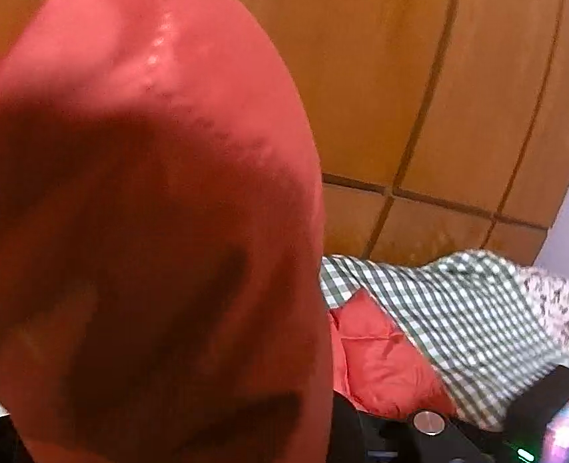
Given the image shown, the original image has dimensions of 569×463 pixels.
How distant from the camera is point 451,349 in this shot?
1.875 feet

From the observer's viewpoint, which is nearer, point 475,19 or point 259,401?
point 259,401

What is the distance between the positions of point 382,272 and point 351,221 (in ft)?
0.35

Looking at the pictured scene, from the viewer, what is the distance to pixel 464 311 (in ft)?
2.27

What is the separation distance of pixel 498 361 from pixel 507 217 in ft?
1.58

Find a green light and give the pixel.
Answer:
[526,455]

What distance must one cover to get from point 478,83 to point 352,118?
308 millimetres

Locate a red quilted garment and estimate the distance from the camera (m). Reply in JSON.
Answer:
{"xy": [119, 234], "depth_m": 0.050}

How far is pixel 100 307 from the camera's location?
0.05 metres

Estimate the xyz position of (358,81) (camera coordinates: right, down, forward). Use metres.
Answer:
(0.122, -0.225, 0.598)

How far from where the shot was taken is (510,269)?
80.5 centimetres

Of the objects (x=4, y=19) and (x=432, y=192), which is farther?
(x=432, y=192)

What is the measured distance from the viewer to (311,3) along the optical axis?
0.51 meters

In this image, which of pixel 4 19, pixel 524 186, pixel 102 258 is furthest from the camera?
pixel 524 186

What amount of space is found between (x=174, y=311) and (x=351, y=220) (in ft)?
2.25

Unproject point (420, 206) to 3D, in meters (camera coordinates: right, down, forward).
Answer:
(0.272, -0.046, 0.783)

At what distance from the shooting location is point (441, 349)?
559mm

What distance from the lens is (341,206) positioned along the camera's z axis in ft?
2.29

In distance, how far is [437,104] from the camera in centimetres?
68.1
